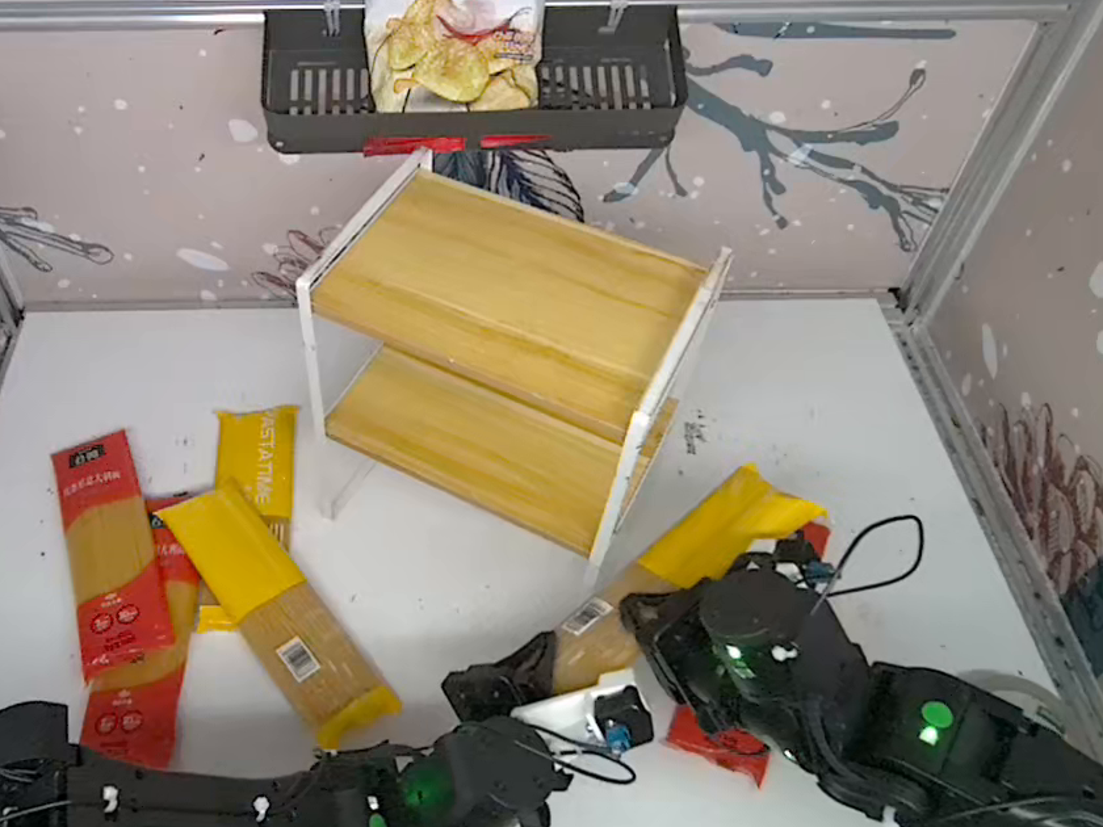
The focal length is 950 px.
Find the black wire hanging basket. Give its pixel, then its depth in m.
(599, 85), 1.085 m
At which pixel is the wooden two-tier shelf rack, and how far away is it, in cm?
(512, 360), 73.7 cm
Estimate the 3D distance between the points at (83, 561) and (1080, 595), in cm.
102.3
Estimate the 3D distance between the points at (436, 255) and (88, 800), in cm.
50.3
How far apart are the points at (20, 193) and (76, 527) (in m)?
0.422
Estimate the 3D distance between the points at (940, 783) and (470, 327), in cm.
43.1
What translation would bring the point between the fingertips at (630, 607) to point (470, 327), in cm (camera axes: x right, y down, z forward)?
-12.8, -22.3, -0.2
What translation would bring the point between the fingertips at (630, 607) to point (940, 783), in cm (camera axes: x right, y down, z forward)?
10.4, 3.2, -25.9
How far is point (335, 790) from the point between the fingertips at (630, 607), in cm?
29.2
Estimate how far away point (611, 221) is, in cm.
120.4
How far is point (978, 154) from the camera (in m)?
1.102
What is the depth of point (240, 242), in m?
1.208
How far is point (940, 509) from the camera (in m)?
1.058
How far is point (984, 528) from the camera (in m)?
1.032
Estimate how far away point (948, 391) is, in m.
1.202
